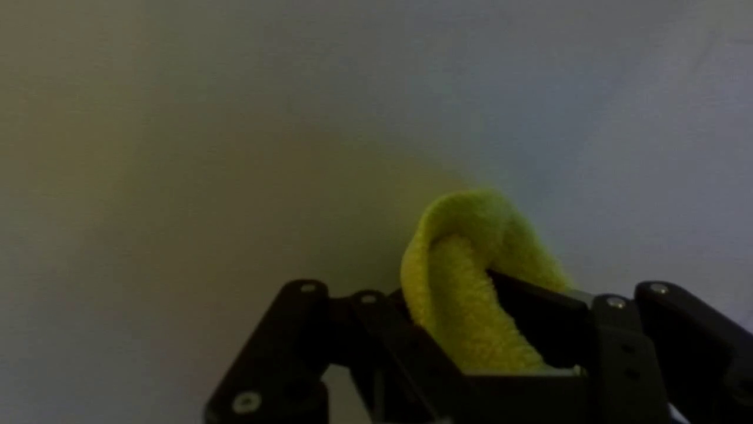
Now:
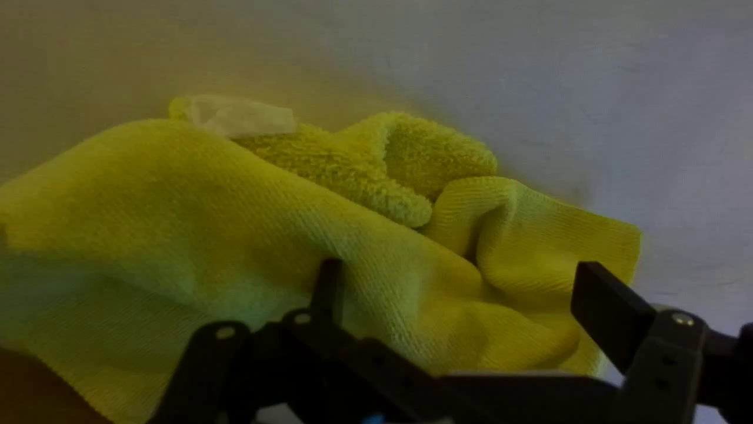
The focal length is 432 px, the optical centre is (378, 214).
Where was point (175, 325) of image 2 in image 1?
out of view
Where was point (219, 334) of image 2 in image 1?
on the gripper
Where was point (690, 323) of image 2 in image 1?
on the gripper
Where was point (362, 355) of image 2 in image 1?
on the gripper
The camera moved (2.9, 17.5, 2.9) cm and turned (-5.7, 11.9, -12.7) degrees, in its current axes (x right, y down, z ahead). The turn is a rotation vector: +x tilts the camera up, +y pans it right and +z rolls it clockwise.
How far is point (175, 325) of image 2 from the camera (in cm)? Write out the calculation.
Same point in image 1: out of view, so can't triangulate
Depth ≈ 16.6 cm
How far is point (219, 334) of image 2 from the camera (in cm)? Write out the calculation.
Same point in image 1: it moves with the camera, so can't triangulate
Depth ≈ 10.5 cm
